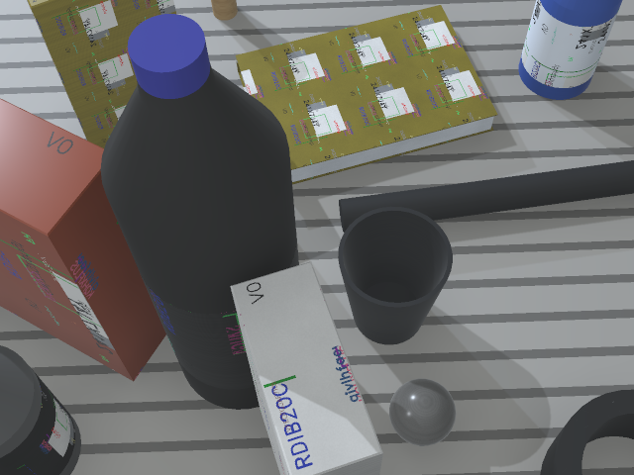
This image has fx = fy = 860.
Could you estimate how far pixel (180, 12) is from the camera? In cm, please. Around 76.4 cm.
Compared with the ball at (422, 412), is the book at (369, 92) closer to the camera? no
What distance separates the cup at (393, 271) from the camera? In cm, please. 61.3 cm, roughly.
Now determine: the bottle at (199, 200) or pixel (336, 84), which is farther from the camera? Pixel (336, 84) lies farther out.
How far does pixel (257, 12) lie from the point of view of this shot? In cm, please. It's about 76.2 cm away.
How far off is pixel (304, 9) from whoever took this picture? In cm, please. Pixel (304, 9) sits about 76.2 cm away.
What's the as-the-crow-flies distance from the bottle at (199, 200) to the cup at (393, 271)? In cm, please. Approximately 26.7 cm.
